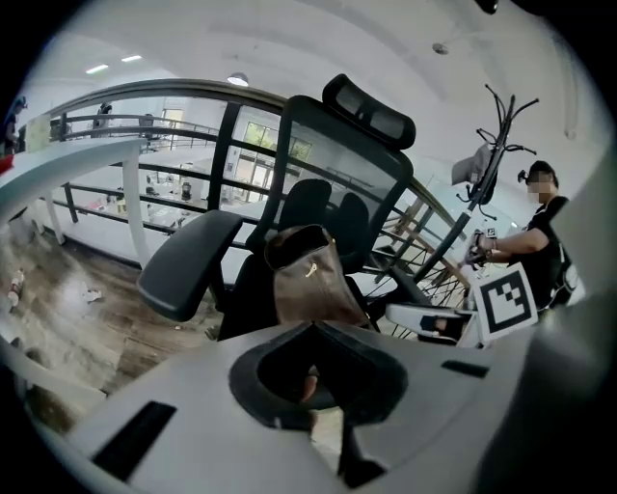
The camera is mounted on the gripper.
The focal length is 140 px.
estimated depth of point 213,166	0.522 metres
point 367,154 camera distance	0.430 metres
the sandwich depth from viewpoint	Not in this picture
